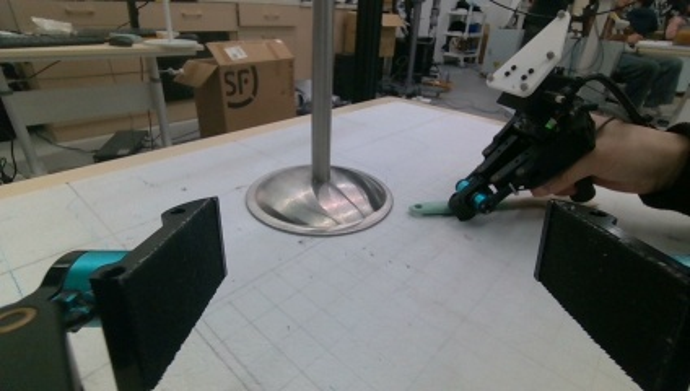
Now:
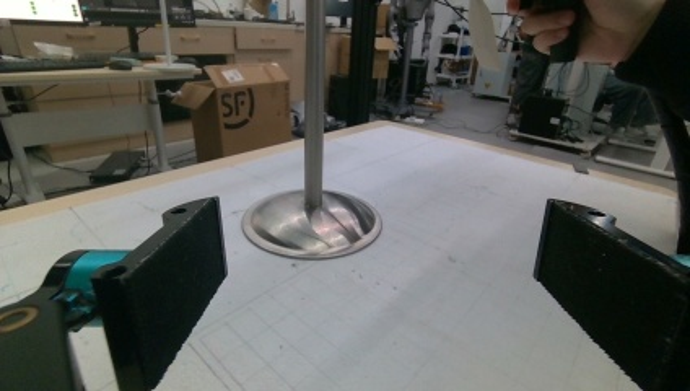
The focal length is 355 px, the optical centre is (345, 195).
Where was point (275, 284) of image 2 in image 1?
[282, 261]
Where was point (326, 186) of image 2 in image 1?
[334, 161]
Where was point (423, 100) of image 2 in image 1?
[430, 79]
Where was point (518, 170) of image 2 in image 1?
hidden
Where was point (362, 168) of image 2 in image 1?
[370, 144]
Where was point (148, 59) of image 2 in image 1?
[149, 35]
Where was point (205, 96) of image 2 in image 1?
[208, 74]
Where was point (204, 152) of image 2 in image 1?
[207, 129]
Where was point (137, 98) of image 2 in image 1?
[139, 76]
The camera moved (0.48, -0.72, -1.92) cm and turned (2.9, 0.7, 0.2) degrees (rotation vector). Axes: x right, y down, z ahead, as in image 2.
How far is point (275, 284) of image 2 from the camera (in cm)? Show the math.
Match in image 1: (282, 261)
Lens distortion: small
Corrected for the turn = (282, 261) rotated by (-2.9, -0.7, -0.2) degrees = (277, 280)
Disparity in y = 280 − 284 = -4 px, too small to triangulate
Estimated depth ≈ 29.0 cm
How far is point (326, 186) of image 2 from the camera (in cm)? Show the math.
Match in image 1: (334, 161)
Lens distortion: small
Corrected for the turn = (334, 161) rotated by (-2.9, -0.7, -0.2) degrees = (330, 179)
Disparity in y = 179 − 186 = -7 px, too small to triangulate
Estimated depth ≈ 48.0 cm
